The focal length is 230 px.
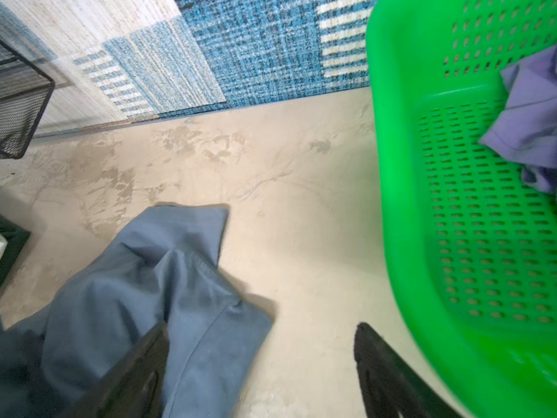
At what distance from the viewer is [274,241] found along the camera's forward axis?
23.1cm

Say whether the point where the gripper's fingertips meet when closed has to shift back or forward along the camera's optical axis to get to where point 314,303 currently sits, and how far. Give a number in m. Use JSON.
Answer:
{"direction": "forward", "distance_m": 0.107}

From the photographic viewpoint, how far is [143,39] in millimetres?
271

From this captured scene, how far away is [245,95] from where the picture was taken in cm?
32.5

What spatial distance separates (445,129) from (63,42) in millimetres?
454

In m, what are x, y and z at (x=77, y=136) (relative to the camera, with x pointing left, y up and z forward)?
(0.372, 0.125, 0.405)

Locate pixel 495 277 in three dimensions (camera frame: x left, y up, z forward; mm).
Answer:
(-145, -43, 170)

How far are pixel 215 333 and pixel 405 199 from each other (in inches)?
6.96

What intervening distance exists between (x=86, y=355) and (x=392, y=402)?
245mm

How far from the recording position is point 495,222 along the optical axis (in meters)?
0.183

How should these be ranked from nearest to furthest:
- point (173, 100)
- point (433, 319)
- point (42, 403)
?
point (433, 319), point (42, 403), point (173, 100)

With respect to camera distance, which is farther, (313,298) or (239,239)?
(239,239)

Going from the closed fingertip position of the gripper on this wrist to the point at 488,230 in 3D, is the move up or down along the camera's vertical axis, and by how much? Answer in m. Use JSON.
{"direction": "up", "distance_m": 0.035}

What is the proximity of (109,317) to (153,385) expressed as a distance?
174mm

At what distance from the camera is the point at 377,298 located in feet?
0.624

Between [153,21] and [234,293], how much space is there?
0.952ft

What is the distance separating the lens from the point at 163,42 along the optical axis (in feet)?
0.894

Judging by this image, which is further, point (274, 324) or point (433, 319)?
point (274, 324)

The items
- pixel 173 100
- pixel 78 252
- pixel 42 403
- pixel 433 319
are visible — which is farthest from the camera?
pixel 173 100

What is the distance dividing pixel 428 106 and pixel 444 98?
1.5cm

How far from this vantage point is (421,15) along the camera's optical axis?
180 millimetres

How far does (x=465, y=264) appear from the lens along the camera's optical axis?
177 mm

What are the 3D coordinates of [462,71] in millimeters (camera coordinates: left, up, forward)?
(-158, 112, 215)

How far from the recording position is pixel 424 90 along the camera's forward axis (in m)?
0.226

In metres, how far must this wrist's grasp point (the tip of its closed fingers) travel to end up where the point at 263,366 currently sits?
0.124

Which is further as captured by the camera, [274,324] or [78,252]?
[78,252]

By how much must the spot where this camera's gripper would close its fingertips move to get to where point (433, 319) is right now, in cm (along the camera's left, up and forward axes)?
(-6.8, 0.9, 0.2)
